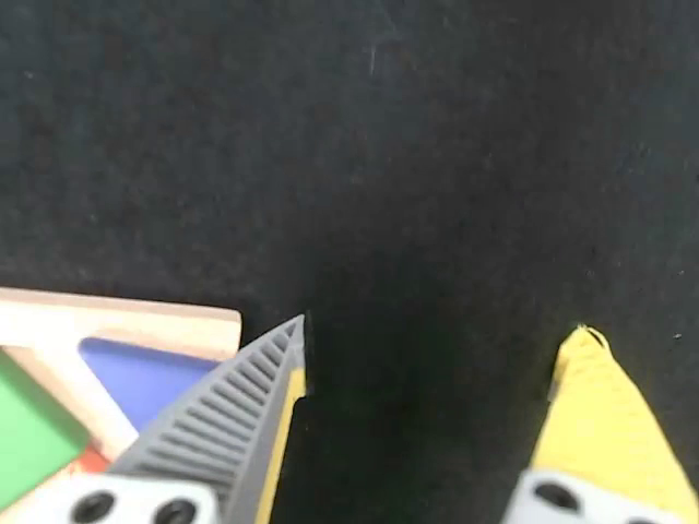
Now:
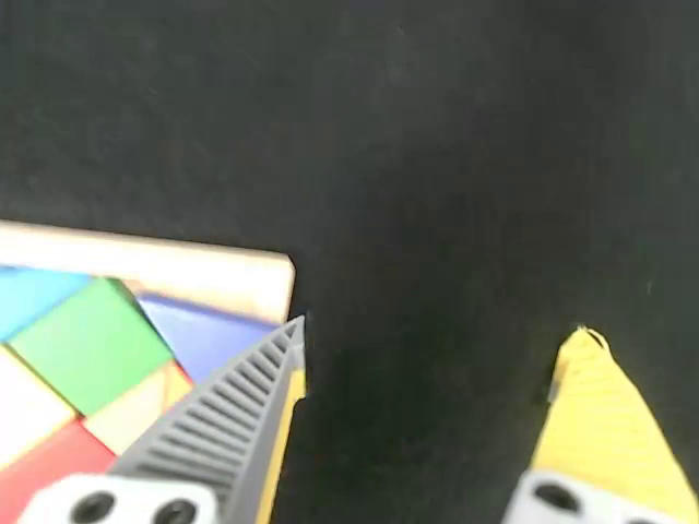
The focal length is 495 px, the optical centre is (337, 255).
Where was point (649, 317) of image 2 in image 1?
[676, 380]
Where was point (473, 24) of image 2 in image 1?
[476, 25]
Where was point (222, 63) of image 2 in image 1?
[147, 64]
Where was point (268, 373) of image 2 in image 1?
on the gripper
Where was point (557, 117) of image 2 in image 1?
[576, 142]
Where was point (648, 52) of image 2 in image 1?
[679, 67]
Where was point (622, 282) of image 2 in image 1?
[647, 340]
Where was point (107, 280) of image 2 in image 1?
out of view
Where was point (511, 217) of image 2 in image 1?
[520, 265]
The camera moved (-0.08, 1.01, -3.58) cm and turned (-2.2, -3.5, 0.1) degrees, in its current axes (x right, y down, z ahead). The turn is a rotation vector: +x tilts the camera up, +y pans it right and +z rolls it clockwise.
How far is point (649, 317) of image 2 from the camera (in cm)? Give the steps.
Same point in image 1: (676, 380)
Lens distortion: small
Without the rotation = (676, 380) rotated by (2.2, 3.5, -0.1) degrees = (719, 365)
Disparity in x = 719 − 649 = 70 px
Pixels from centre = 719 − 337 = 382 px
Depth = (focal length × move right − pixels from centre × move ahead) / disparity = (495 × (-0.08) − 382 × (-3.58)) / 70 = (-39.6 − (-1367.56)) / 70 = 1327.96 / 70 = 19.0 cm
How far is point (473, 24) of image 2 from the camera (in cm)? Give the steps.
Same point in image 1: (476, 25)
Lens distortion: small
Without the rotation = (476, 25) rotated by (2.2, 3.5, -0.1) degrees = (512, -4)
Disparity in x = 512 − 473 = 39 px
Pixels from centre = 512 − 337 = 175 px
Depth = (focal length × move right − pixels from centre × move ahead) / disparity = (495 × (-0.08) − 175 × (-3.58)) / 39 = (-39.6 − (-626.5)) / 39 = 586.9 / 39 = 15.0 cm
